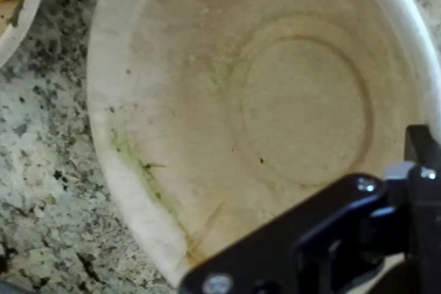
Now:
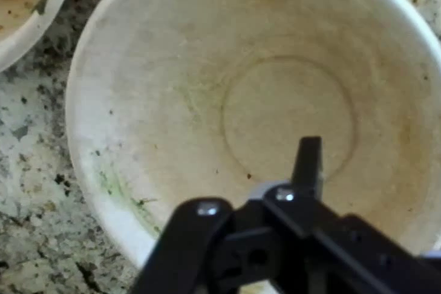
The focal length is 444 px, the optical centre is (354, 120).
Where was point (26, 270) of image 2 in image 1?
[33, 257]
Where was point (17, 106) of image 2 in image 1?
[16, 105]
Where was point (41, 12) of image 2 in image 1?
[15, 25]
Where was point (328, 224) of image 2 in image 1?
on the gripper
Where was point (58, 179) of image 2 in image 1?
[56, 174]
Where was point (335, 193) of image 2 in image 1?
hidden
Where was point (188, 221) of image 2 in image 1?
on the gripper
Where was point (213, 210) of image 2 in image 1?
on the gripper
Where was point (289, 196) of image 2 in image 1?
on the gripper
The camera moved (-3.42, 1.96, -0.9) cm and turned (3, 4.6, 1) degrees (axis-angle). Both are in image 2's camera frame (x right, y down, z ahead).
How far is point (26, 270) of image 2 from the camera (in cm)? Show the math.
In image 1: (33, 257)
Lens distortion: small
With the camera's turn undone = (33, 257) rotated by (-3, -4.6, -1) degrees = (-29, 299)
Parallax in x = -29 - 26 = -55 px
Pixels from centre = -29 - 354 = -383 px
Depth = (focal length * move right - pixels from centre * move ahead) / parallax = (444 * (-3.42) - (-383) * (-0.9)) / (-55) = (-1518.48 - 344.7) / (-55) = -1863.18 / (-55) = 33.9 cm
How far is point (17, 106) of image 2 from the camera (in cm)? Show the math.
In image 1: (16, 105)
Lens distortion: small
With the camera's turn undone = (16, 105) rotated by (-3, -4.6, -1) degrees = (-44, 135)
Parallax in x = -44 - 17 = -61 px
Pixels from centre = -44 - 354 = -398 px
Depth = (focal length * move right - pixels from centre * move ahead) / parallax = (444 * (-3.42) - (-398) * (-0.9)) / (-61) = (-1518.48 - 358.2) / (-61) = -1876.68 / (-61) = 30.8 cm
